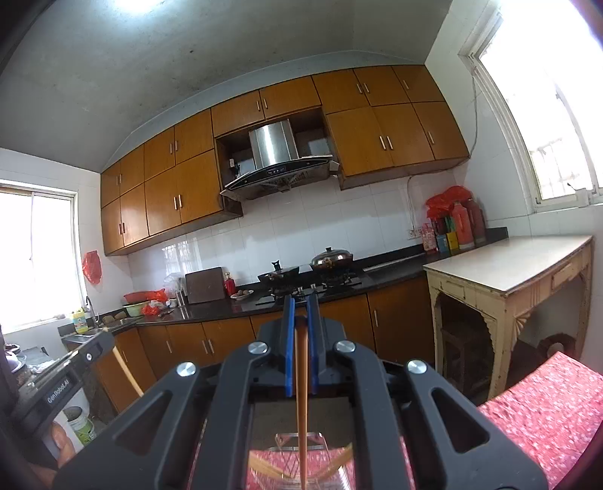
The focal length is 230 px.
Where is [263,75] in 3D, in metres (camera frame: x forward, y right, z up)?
(1.540, -0.311, 1.426)

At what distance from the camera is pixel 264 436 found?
988 millimetres

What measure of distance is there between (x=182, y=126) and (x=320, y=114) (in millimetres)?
1183

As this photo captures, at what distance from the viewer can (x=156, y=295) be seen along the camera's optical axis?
190.4 centimetres

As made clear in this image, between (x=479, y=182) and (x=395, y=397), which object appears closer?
(x=395, y=397)

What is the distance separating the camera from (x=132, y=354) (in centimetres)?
134.5

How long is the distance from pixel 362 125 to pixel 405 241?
3.217 ft

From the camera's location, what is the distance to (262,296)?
1.67 metres

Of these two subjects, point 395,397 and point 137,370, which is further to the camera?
point 137,370

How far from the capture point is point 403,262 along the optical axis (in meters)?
1.65

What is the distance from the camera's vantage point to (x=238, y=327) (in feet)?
4.52

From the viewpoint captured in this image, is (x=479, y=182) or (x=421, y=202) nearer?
(x=479, y=182)

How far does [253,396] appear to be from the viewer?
0.214 ft

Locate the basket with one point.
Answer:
(298,445)

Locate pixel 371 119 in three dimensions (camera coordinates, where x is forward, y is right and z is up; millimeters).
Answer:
(1446, 512, 918)

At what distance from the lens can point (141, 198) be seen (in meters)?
1.69

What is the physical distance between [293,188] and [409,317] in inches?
52.21

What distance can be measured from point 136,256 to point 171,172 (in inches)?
45.32
